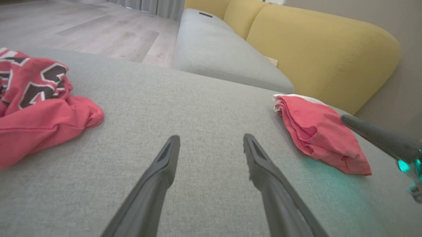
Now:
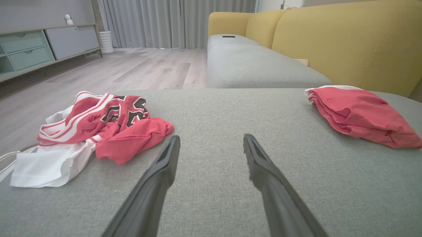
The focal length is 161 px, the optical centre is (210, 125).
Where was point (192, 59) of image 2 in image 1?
[162, 28]
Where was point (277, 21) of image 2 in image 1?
[256, 13]
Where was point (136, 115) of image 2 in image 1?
[41, 91]
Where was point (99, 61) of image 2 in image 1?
[43, 3]
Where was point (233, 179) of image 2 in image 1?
[173, 204]
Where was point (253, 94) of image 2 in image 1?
[218, 88]
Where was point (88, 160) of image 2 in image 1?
out of view
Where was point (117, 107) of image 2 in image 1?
[6, 74]
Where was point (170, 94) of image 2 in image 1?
[115, 66]
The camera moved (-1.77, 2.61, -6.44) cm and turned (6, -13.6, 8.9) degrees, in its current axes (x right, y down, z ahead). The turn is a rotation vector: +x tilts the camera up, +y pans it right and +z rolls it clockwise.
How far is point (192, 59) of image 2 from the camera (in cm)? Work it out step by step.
Same point in image 1: (162, 28)
Lens distortion: small
With the camera's turn undone = (162, 28) rotated by (-6, 13.6, -8.9) degrees = (191, 58)
Shift in x = 191 − 192 = -1 px, too small to triangulate
Depth ≈ 265.1 cm
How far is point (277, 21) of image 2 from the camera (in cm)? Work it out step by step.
Same point in image 1: (256, 13)
Lens distortion: small
With the camera's turn undone = (256, 13) rotated by (-6, 13.6, -8.9) degrees = (278, 20)
Shift in x = 278 − 277 = 1 px, too small to triangulate
Depth ≈ 152.2 cm
